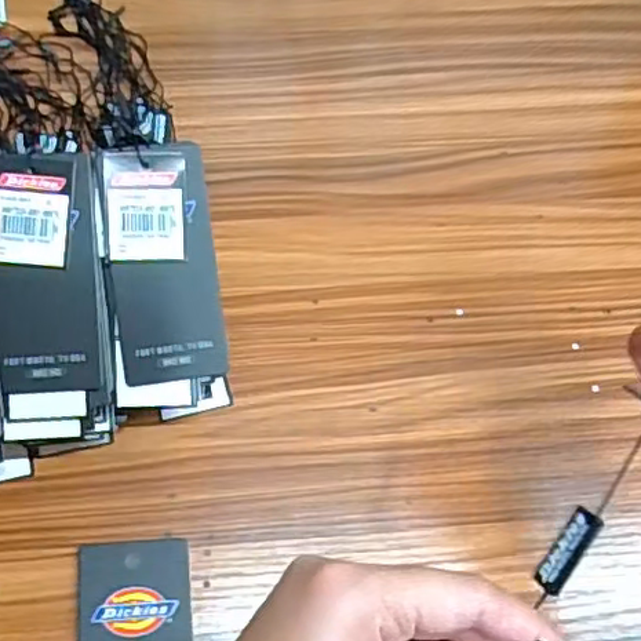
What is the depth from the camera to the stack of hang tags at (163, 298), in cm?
37.3
